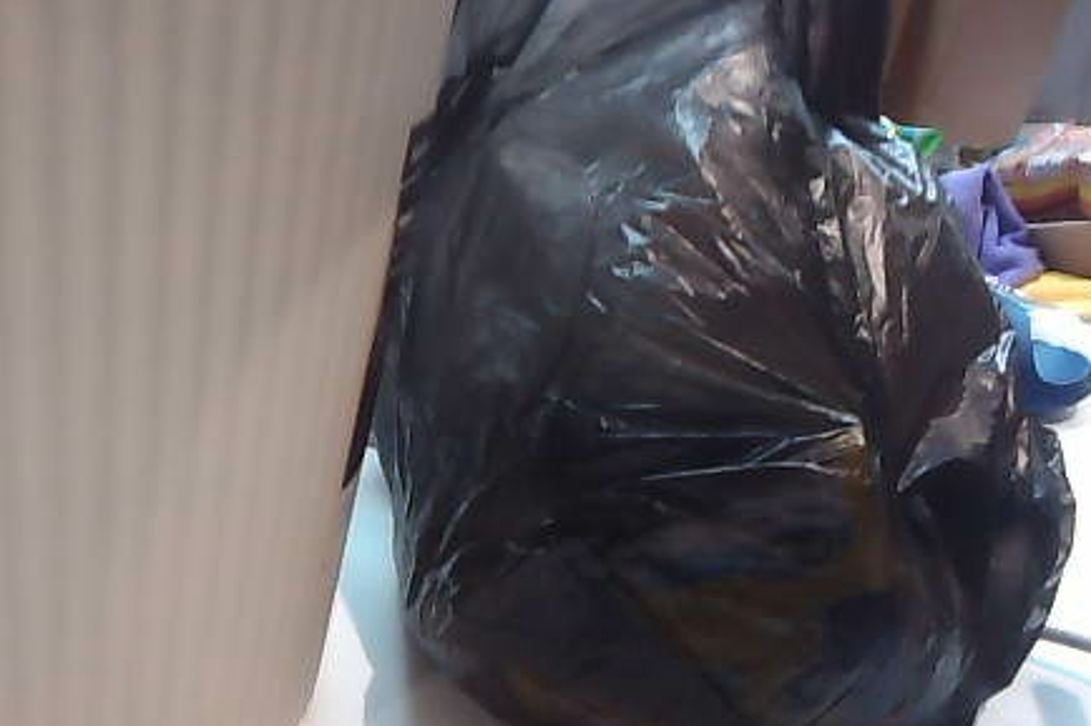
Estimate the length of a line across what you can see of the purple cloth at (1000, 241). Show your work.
Physical size: about 10.3 cm
Endpoints: (966, 173), (1022, 285)
Apparent size = sqrt((1022 - 966)^2 + (285 - 173)^2) = 125 px
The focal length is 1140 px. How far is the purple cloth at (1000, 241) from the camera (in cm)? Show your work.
Distance = focal length * physical size / apparent size = 1140 * 10.3 / 125 = 93.9 cm
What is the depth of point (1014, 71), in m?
1.265
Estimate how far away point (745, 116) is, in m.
0.353
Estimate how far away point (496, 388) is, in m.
0.368
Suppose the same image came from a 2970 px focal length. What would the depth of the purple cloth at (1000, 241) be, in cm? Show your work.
Distance = focal length * physical size / apparent size = 2970 * 10.3 / 125 = 244.7 cm
